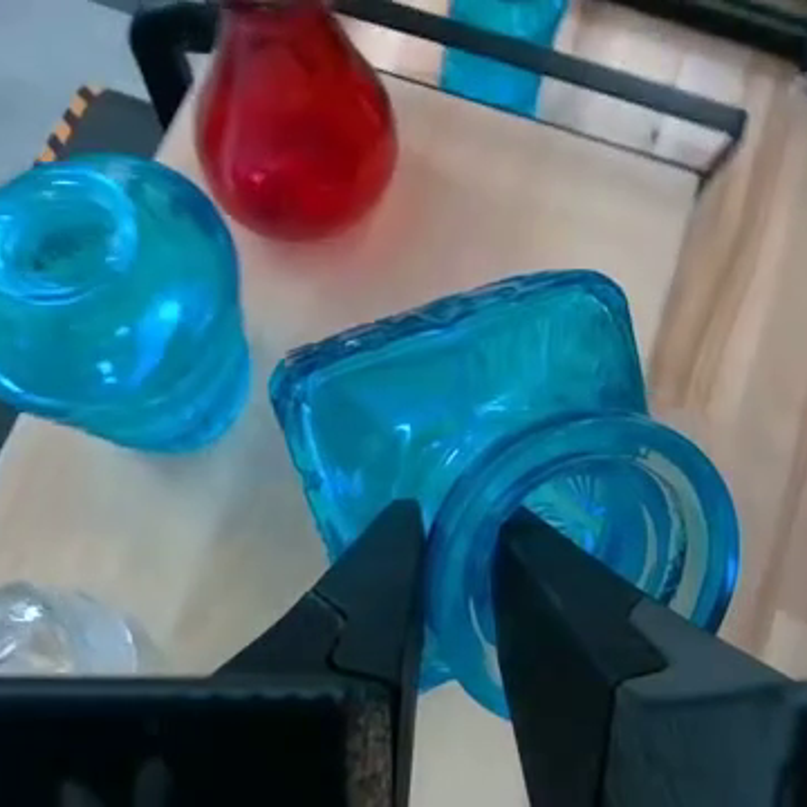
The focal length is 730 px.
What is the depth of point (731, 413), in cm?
40.4
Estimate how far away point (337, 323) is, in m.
0.254
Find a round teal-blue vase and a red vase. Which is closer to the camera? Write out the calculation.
Round teal-blue vase: at (90, 283), depth ≈ 16.6 cm
Red vase: at (294, 110), depth ≈ 20.9 cm
Compare the depths: 16.6 < 20.9
Closer: round teal-blue vase
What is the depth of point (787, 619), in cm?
37.3
